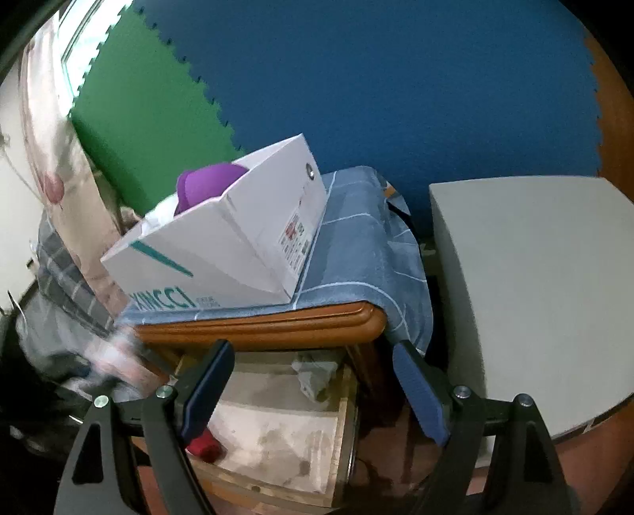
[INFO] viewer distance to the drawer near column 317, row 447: 294 mm.
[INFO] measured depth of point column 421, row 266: 362 mm.
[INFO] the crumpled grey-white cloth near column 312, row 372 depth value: 355 mm.
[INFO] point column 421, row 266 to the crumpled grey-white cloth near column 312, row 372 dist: 240 mm.
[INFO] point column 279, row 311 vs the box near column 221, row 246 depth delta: 29 mm.
